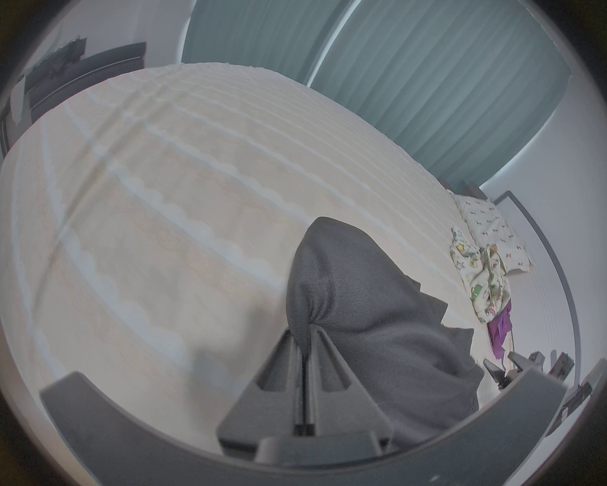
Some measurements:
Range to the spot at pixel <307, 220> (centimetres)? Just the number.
17.0
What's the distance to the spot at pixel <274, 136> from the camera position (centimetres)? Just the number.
23.7
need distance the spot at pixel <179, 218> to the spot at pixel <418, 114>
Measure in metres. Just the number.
1.621
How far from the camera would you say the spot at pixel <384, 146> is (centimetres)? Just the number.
61.0
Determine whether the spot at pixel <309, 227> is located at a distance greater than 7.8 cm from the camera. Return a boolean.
true
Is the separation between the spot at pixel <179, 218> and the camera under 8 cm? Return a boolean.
false
